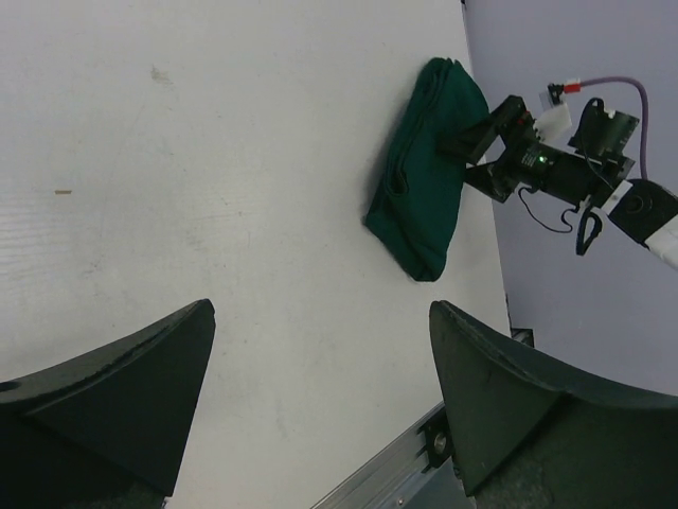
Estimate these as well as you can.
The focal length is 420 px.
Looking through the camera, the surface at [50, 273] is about 284 mm away.
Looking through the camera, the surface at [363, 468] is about 496 mm away.
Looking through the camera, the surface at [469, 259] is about 718 mm away.
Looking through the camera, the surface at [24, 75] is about 282 mm away.
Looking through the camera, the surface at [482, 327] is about 113 mm away.
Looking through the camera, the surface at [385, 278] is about 547 mm away.
